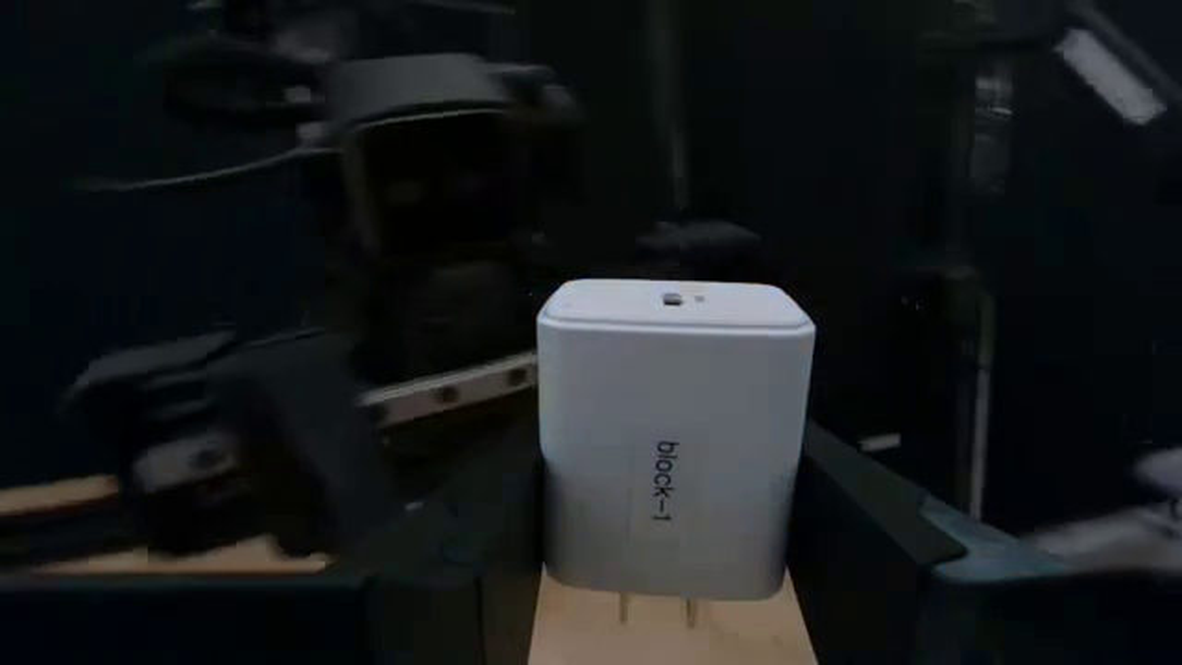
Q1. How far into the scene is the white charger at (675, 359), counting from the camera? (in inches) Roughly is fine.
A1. 3in

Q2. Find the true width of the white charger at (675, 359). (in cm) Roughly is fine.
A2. 4cm

